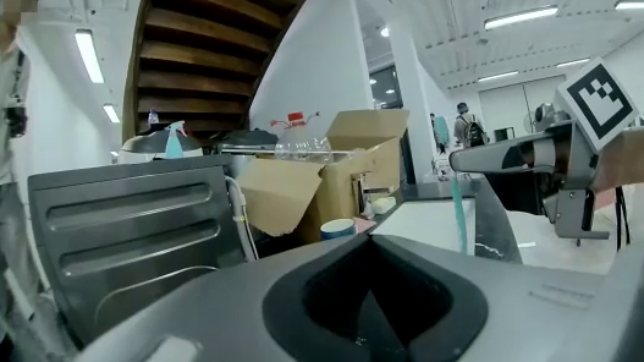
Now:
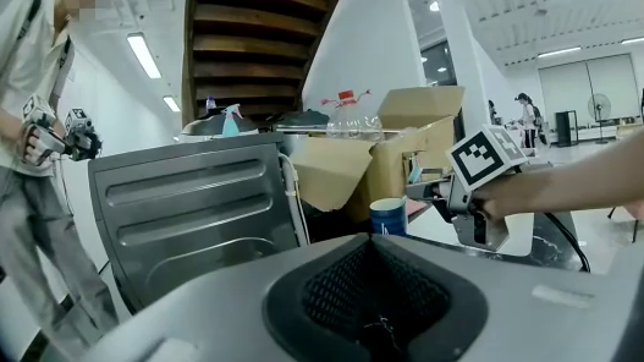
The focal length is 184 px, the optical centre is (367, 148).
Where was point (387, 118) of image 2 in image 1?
[336, 139]
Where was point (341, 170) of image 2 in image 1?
[291, 193]
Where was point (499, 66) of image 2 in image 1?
[442, 89]
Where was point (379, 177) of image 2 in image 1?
[329, 199]
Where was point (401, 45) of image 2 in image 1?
[350, 68]
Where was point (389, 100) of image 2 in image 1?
[338, 122]
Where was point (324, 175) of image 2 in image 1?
[273, 198]
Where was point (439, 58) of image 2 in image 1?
[387, 80]
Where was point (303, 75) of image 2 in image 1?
[252, 92]
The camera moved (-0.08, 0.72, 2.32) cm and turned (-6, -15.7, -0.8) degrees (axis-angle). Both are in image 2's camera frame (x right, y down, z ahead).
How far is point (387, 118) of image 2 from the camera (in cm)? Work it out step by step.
Same point in image 1: (336, 139)
Lens distortion: small
Corrected for the turn = (336, 139) rotated by (6, 15.7, 0.8) degrees = (387, 119)
Disparity in y = 119 - 118 = 1 px, too small to triangulate
Depth by eye ~ 116.0 cm
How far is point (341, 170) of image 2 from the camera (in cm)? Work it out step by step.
Same point in image 1: (291, 193)
Lens distortion: small
Corrected for the turn = (291, 193) rotated by (6, 15.7, 0.8) degrees = (346, 170)
Disparity in x = 346 - 341 = 5 px, too small to triangulate
Depth by eye ~ 54.9 cm
